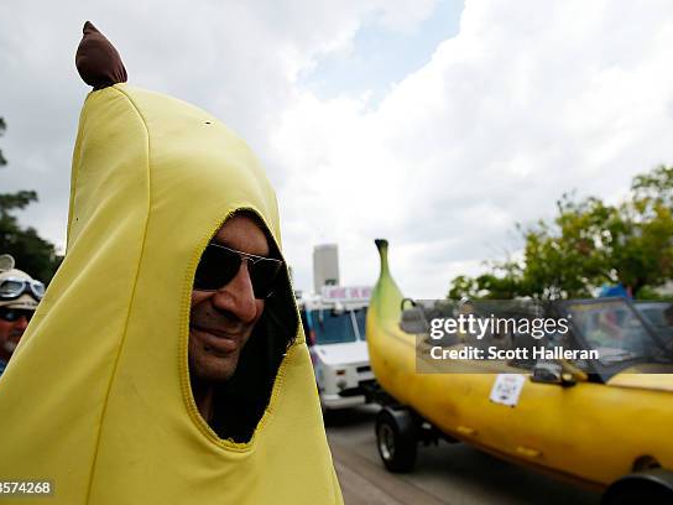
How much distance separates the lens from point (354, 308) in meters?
9.35

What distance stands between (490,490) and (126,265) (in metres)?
4.83

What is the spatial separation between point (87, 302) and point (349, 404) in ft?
23.0

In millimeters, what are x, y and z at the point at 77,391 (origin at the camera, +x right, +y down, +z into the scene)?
(-441, 237, 823)

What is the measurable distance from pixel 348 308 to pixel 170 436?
8.45m

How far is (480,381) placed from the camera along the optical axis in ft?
14.2

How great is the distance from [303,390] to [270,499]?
319 mm

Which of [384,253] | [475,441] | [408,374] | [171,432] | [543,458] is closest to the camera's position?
[171,432]

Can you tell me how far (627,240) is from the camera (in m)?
22.9

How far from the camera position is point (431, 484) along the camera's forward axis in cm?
499

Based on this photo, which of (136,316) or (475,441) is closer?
(136,316)

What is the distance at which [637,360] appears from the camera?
3.44 meters

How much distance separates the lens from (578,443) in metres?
3.34

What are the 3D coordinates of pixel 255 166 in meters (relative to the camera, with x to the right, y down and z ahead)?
(-0.22, -0.23, 1.27)

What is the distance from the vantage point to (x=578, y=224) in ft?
79.4

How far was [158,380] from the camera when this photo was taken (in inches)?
35.6

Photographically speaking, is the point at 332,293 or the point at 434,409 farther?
the point at 332,293

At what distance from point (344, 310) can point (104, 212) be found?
8318mm

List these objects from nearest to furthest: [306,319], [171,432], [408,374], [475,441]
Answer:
[171,432] < [475,441] < [408,374] < [306,319]

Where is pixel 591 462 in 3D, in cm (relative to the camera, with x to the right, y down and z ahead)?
(176, 144, 324)

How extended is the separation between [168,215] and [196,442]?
448 mm

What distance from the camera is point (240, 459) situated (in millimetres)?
1000

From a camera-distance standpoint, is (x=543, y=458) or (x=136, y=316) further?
(x=543, y=458)
